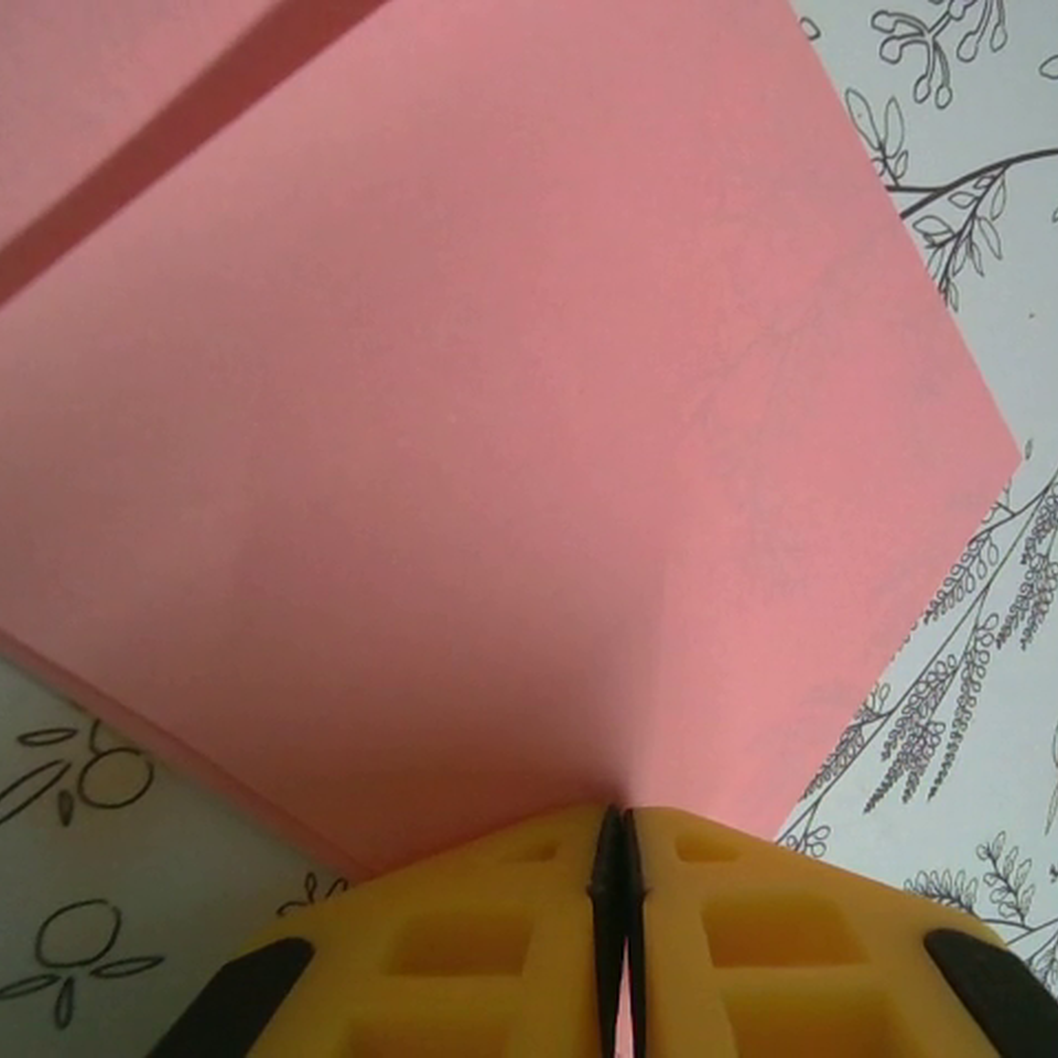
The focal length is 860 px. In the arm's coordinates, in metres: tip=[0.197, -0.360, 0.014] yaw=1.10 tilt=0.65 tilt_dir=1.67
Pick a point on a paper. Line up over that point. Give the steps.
Paper: at (483, 441)
Where the gripper would land: (614, 842)
Gap right in the picture ≈ -0.015 m
Gap up in the picture ≈ 0.044 m
Picture right, in the arm's axes = (cos(yaw), sin(yaw)) = (cos(1.10), sin(1.10)) = (0.454, 0.891)
Picture up, in the arm's axes = (-sin(yaw), cos(yaw)) = (-0.891, 0.454)
Move = gap right * picture right + gap up * picture up = -0.015 * (0.454, 0.891) + 0.044 * (-0.891, 0.454) = (-0.046, 0.007) m
Goal = tip + move = (0.197, -0.360) + (-0.046, 0.007) = (0.151, -0.353) m
Distance to move = sqrt((-0.046)^2 + 0.007^2) = 0.047 m
Already lined up (within 0.02 m)? 0.047 >= 0.02, so no
